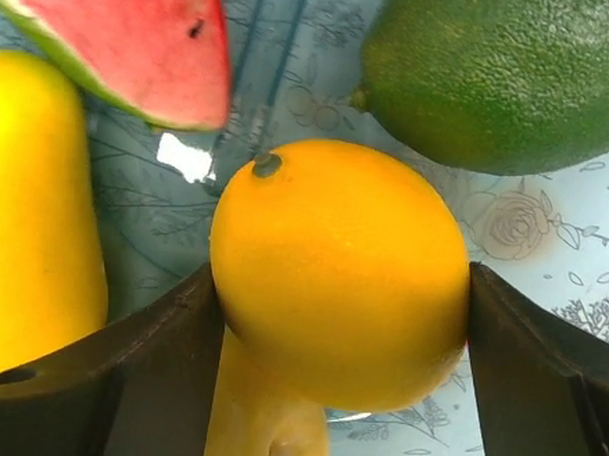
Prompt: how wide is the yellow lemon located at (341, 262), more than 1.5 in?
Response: Yes

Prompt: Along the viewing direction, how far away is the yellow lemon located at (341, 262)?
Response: 4.5 in

